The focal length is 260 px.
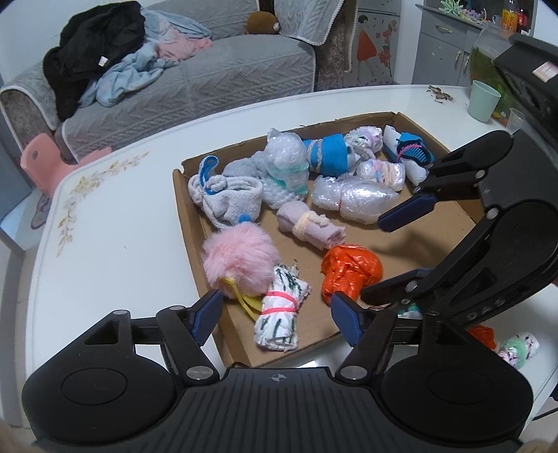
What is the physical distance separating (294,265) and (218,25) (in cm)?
149.1

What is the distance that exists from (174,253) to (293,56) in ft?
3.33

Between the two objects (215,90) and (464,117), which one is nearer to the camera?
(464,117)

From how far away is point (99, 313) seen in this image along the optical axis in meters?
0.22

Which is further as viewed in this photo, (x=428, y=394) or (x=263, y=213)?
(x=263, y=213)

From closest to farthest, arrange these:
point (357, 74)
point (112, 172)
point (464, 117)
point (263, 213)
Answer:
point (263, 213) < point (112, 172) < point (464, 117) < point (357, 74)

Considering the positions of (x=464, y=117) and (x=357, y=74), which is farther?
(x=357, y=74)

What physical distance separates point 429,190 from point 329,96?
36.7 cm

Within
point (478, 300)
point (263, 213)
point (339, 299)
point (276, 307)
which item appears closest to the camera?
point (478, 300)

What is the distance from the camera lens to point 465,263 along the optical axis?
0.348ft

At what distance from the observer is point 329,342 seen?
0.632ft

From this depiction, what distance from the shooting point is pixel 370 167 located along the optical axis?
0.869 feet

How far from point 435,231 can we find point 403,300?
15.7 cm

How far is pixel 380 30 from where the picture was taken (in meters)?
1.05

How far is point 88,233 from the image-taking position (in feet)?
0.93

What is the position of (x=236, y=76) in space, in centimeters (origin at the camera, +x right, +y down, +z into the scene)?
(-16.4, -63.6, 88.4)

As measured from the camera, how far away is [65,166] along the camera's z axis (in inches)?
30.20

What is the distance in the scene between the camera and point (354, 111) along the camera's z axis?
1.333 ft

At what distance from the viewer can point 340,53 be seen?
38.00 inches

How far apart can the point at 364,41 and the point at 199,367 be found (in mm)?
1610

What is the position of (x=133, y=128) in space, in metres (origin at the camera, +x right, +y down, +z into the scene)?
(-0.582, -0.436, 0.861)

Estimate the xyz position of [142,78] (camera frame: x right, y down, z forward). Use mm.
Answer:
(-541, -630, 788)
